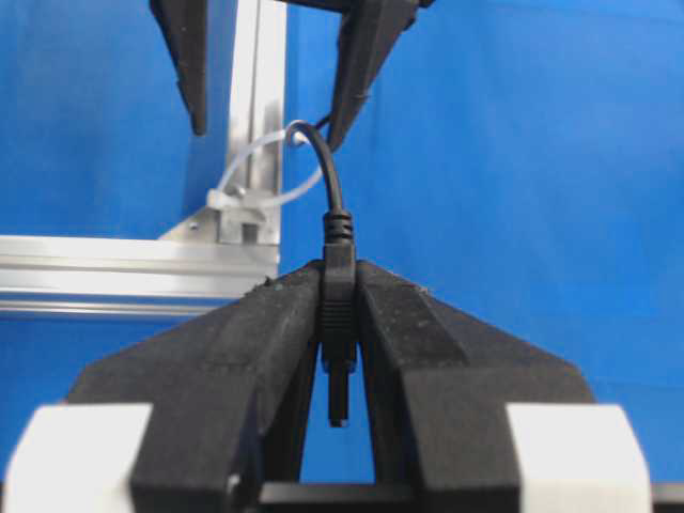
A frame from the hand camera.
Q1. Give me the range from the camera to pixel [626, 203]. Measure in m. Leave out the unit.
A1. 0.405

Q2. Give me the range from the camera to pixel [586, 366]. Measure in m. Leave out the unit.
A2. 0.343

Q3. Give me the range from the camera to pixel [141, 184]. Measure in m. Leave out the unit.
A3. 0.370

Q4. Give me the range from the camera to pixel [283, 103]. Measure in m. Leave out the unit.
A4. 0.385

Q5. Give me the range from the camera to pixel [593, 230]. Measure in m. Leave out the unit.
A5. 0.391

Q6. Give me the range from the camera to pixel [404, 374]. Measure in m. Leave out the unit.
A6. 0.075

